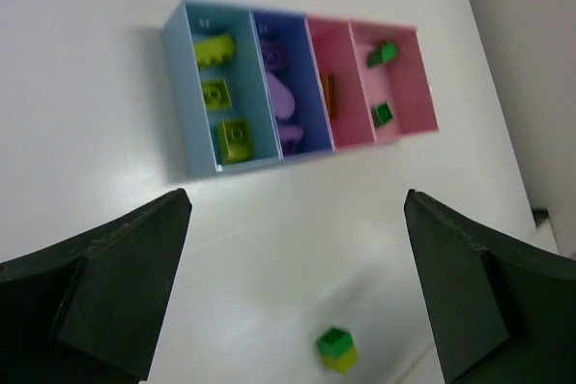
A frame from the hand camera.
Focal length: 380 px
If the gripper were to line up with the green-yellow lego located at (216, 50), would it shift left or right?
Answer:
Left
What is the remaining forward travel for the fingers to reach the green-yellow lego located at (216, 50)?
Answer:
26.3cm
